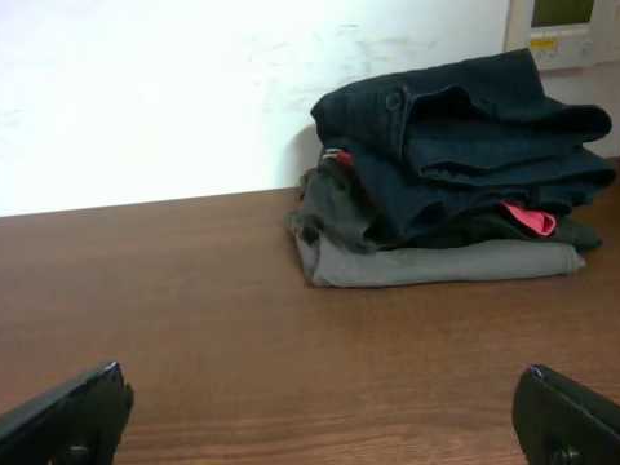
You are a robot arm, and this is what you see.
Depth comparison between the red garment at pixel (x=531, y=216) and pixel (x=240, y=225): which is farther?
pixel (x=240, y=225)
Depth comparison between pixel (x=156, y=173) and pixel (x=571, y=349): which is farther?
pixel (x=156, y=173)
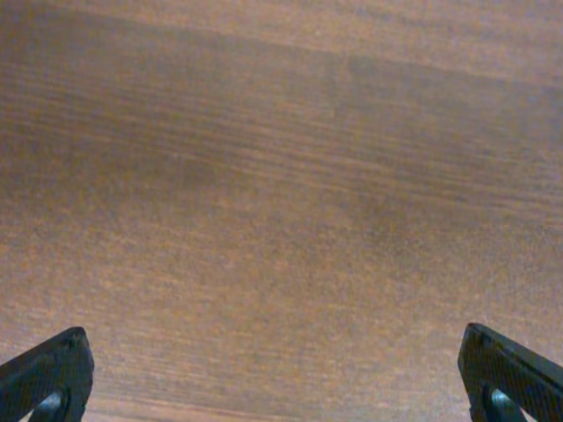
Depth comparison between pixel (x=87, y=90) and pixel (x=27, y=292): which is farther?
pixel (x=87, y=90)
